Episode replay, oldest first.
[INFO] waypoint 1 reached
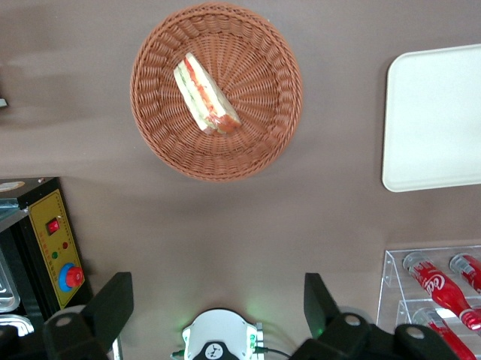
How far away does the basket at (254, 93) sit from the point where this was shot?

528 millimeters

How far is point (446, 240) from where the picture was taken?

650 millimeters

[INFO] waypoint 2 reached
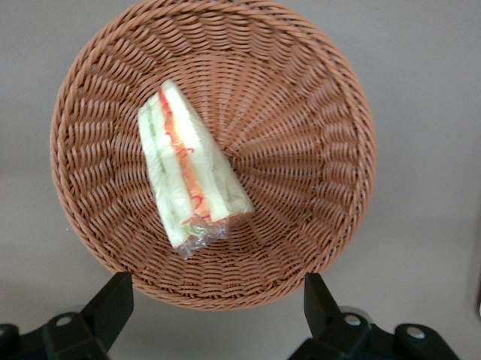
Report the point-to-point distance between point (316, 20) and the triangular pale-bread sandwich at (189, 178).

204 millimeters

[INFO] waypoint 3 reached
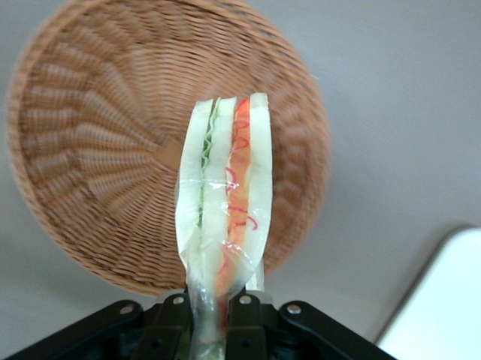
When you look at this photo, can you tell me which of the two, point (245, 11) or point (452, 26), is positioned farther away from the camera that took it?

point (452, 26)

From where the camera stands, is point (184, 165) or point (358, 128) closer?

point (184, 165)

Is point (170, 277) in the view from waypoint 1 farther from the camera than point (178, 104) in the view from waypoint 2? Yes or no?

yes

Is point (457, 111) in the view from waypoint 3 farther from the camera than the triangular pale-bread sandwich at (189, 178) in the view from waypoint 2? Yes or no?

yes

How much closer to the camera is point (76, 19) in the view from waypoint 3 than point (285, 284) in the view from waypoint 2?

54 millimeters

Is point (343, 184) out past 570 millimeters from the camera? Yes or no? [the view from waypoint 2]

no

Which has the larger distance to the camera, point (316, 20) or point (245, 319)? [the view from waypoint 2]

point (245, 319)

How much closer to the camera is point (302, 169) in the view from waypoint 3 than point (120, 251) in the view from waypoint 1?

398 millimeters

